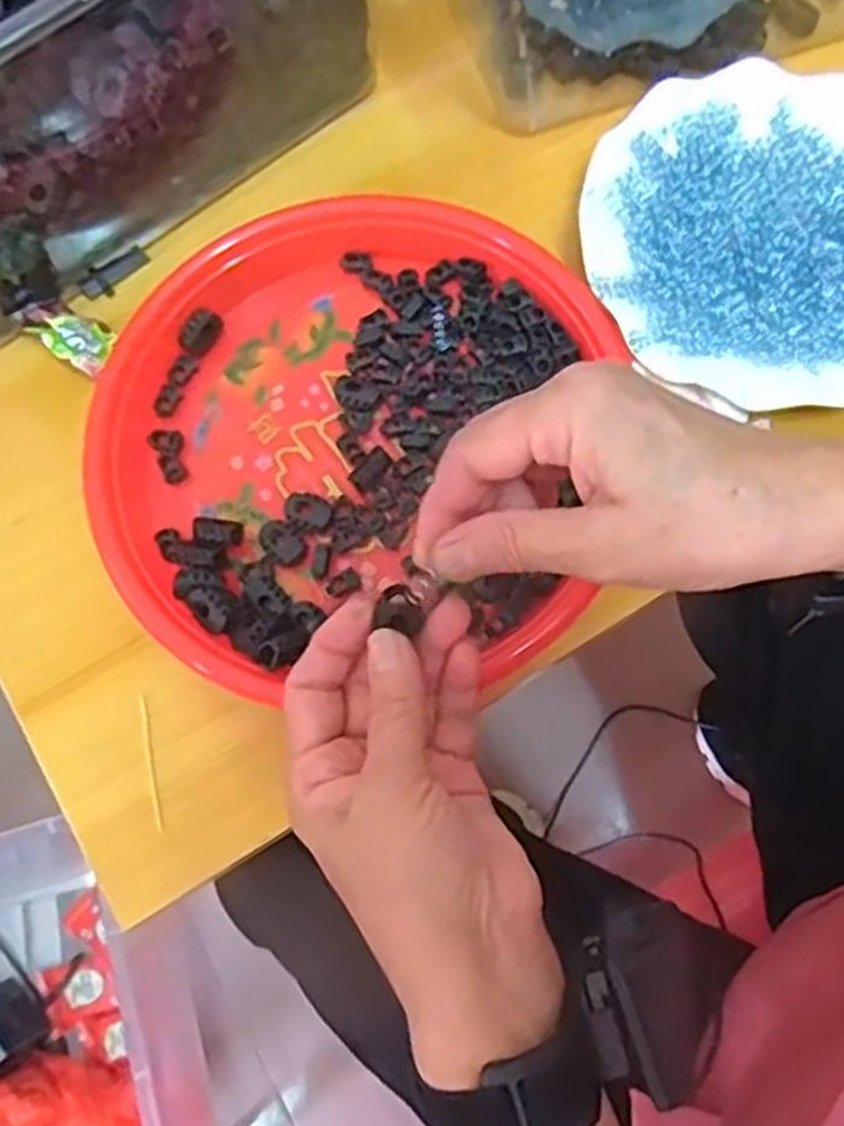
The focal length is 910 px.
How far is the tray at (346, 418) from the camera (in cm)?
41.4
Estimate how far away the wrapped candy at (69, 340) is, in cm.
42.4
